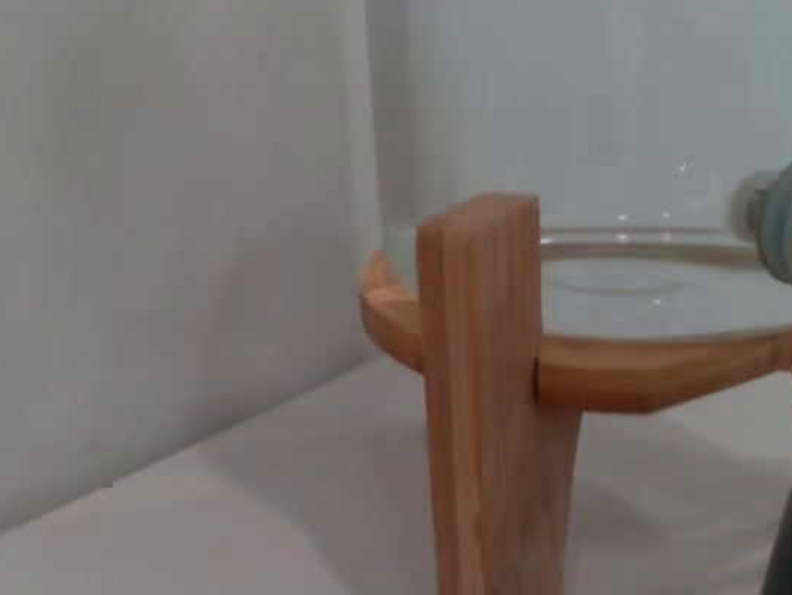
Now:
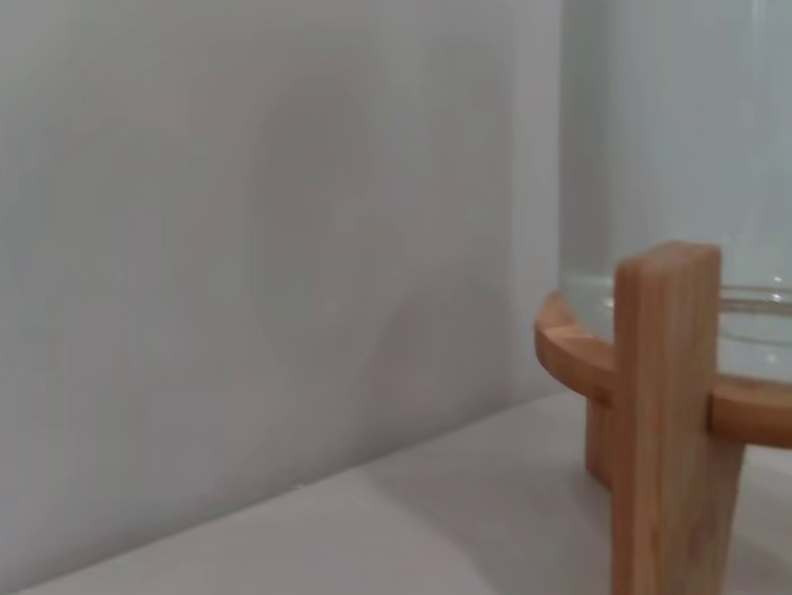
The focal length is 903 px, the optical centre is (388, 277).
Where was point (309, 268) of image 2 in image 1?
[120, 231]
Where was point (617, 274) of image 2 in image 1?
[418, 238]
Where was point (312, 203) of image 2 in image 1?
[115, 156]
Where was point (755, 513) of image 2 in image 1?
[611, 459]
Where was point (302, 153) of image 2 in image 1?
[96, 100]
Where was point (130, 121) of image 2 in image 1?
out of view
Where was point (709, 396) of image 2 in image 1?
[535, 362]
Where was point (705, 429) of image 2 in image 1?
[531, 399]
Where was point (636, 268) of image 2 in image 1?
[439, 231]
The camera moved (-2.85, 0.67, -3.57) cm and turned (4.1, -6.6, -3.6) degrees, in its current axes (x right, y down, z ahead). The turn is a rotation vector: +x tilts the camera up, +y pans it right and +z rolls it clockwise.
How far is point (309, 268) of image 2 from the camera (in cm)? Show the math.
Same point in image 1: (120, 231)
Lens distortion: small
With the camera's turn undone = (120, 231) rotated by (-4.1, 6.6, 3.6) degrees = (232, 283)
Shift in x = 232 - 309 = -77 px
Pixels from centre = 232 - 388 = -156 px
Depth = (focal length · move right - pixels from centre · move ahead) / shift = (903 · (-2.85) - (-156) · (-3.57)) / (-77) = (-2573.55 - 556.92) / (-77) = -3130.47 / (-77) = 40.7 cm
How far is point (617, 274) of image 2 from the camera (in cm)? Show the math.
Same point in image 1: (418, 238)
Lens distortion: small
With the camera's turn undone = (418, 238) rotated by (-4.1, 6.6, 3.6) degrees = (523, 308)
Shift in x = 523 - 617 = -94 px
Pixels from centre = 523 - 388 = 135 px
Depth = (focal length · move right - pixels from centre · move ahead) / shift = (903 · (-2.85) - 135 · (-3.57)) / (-94) = (-2573.55 - (-481.95)) / (-94) = -2091.6 / (-94) = 22.3 cm
